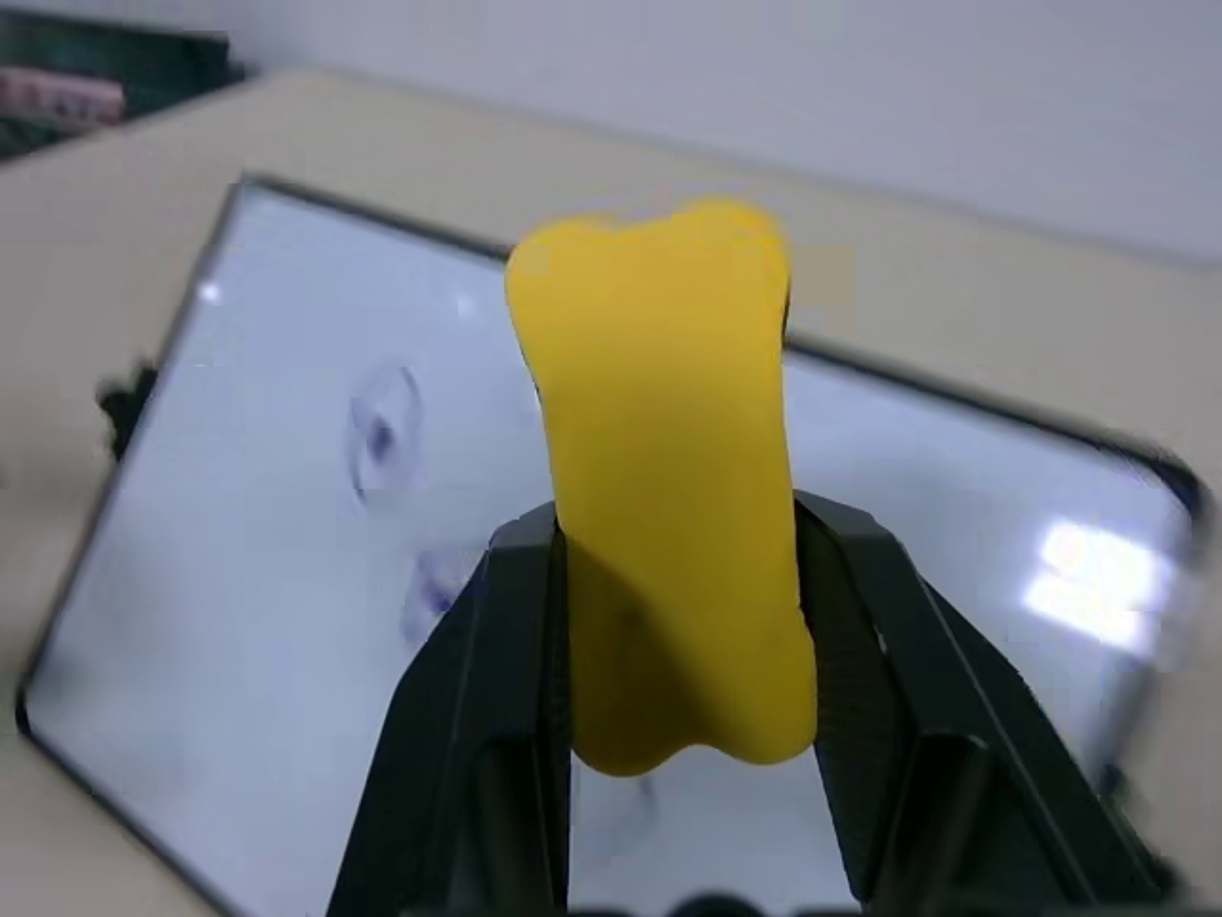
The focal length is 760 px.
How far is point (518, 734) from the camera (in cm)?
6.1
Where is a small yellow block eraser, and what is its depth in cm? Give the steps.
Location: (659, 486)
Opposite edges: (643, 222), (686, 746)
Span in the image = √((686 − 643)² + (746 − 222)²) = 526 px
Real span ≈ 6.1 cm
Depth = focal length × real span ÷ span in the image = 760 × 6.1 ÷ 526 = 8.8 cm
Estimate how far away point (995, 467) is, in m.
0.154
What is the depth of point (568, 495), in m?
0.085
